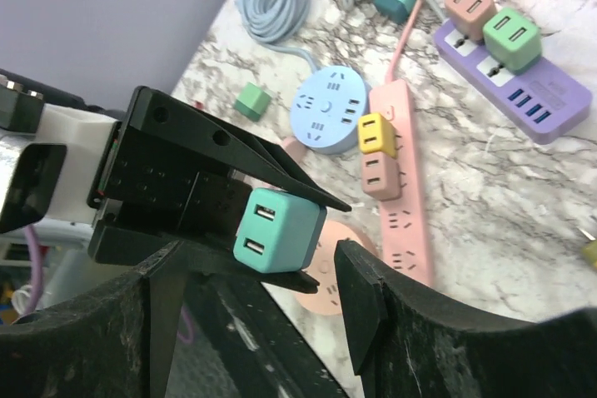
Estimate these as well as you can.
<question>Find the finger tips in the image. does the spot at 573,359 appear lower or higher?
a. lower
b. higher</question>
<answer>a. lower</answer>
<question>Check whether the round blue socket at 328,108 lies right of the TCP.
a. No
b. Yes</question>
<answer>b. Yes</answer>
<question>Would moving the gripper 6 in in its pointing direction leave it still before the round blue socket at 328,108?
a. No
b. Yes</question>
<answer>b. Yes</answer>
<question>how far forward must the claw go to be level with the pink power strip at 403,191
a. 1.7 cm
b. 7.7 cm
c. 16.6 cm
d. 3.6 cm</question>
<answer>c. 16.6 cm</answer>
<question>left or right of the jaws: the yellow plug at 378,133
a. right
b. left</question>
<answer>a. right</answer>
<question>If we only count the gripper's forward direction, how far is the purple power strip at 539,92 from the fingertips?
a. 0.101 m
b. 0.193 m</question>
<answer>b. 0.193 m</answer>
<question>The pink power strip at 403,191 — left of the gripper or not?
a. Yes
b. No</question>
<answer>b. No</answer>
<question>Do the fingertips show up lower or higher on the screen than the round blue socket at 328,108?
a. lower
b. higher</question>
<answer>a. lower</answer>
